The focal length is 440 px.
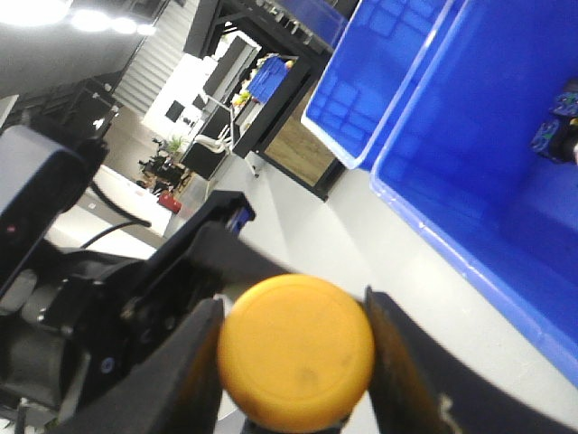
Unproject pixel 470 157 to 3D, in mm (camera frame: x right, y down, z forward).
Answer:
(192, -53, 479)

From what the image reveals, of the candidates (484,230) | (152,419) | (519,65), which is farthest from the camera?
(484,230)

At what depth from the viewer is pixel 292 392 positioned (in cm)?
9.5

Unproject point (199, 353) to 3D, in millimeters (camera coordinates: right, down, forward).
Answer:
(-18, 29, 87)

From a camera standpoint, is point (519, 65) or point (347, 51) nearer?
point (519, 65)

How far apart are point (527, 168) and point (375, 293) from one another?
0.46 meters

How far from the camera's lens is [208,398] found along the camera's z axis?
0.09 metres

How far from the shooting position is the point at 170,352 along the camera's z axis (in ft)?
0.29

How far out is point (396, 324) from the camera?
0.09m

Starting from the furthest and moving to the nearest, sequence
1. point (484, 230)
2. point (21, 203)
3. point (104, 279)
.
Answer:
point (484, 230) → point (104, 279) → point (21, 203)

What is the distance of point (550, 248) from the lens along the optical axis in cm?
43.0

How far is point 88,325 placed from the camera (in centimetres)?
16.7

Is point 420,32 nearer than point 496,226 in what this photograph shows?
No

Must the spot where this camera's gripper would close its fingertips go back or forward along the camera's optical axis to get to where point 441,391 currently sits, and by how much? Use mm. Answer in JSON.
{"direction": "back", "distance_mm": 46}

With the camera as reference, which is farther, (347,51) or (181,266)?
(347,51)

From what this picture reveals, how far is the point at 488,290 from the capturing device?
273 mm

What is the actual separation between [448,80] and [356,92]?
1.537 ft

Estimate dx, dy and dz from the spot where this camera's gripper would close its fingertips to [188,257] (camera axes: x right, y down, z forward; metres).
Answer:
(-0.044, -0.011, 0.067)

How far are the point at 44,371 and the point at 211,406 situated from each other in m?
0.10

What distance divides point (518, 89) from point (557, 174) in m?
0.10

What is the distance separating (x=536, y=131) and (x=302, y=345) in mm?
477

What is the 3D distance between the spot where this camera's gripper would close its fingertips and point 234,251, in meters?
0.06

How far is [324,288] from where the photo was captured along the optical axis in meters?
0.11

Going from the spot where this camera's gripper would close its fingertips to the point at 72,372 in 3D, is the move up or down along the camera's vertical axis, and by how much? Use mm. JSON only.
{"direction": "down", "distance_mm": 30}

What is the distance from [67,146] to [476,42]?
40.8 cm

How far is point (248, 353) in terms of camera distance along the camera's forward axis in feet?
0.32

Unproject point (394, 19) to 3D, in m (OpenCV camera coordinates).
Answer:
(0.196, -0.361, 0.858)
